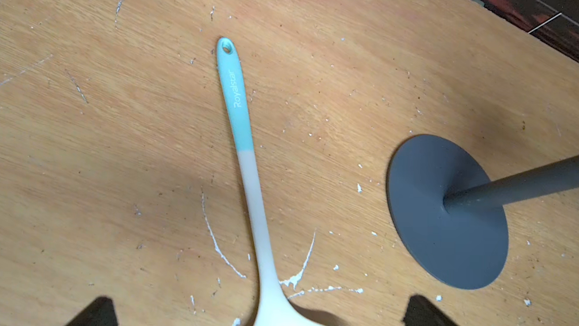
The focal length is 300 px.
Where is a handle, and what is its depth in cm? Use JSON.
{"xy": [230, 68], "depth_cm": 26.4}
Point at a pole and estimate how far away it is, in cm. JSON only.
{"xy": [577, 176], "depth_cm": 19.7}
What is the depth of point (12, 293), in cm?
17.6
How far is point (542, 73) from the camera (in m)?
0.425
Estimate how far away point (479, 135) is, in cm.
34.1
